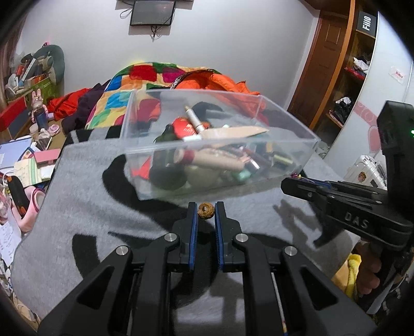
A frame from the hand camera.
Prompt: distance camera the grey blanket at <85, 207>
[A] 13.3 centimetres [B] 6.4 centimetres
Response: A

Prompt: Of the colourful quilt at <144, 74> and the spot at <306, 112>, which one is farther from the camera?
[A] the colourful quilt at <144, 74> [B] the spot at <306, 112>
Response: B

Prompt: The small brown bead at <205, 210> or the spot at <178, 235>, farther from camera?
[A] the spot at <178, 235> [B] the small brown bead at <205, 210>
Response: B

